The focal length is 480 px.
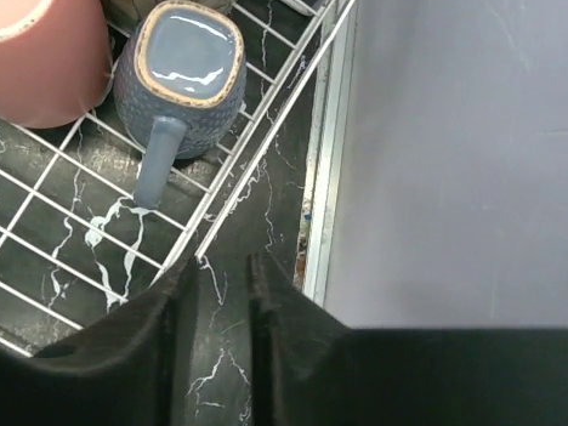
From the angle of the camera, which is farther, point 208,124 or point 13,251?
point 13,251

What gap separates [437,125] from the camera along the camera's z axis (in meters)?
0.276

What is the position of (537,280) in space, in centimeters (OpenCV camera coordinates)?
(10.4, 2.8, 20.3)

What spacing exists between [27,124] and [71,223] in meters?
0.081

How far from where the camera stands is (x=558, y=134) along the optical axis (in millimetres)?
202

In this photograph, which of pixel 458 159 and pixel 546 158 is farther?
pixel 458 159

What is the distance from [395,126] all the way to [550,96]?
0.382 ft

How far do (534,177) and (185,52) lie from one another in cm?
15.7

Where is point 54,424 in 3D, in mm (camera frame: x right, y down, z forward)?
(-21, 20, 43)

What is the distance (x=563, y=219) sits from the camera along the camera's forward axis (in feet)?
0.641

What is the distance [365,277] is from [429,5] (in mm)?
177

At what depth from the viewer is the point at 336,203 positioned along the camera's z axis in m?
0.371

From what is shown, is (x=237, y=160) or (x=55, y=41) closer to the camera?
(x=55, y=41)

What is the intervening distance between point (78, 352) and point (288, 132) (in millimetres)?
288

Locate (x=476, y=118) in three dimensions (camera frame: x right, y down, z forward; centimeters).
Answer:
(9.7, -4.8, 24.8)

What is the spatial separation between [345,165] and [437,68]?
0.356 feet

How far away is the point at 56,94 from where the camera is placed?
211 millimetres

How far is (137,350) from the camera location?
0.071 meters

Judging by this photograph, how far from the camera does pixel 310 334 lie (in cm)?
8.2

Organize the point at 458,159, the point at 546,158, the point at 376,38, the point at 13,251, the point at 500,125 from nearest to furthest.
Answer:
1. the point at 546,158
2. the point at 500,125
3. the point at 458,159
4. the point at 13,251
5. the point at 376,38

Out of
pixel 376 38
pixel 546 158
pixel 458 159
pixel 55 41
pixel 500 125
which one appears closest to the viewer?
pixel 55 41

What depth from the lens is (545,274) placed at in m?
0.200

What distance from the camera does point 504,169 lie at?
22.7 centimetres
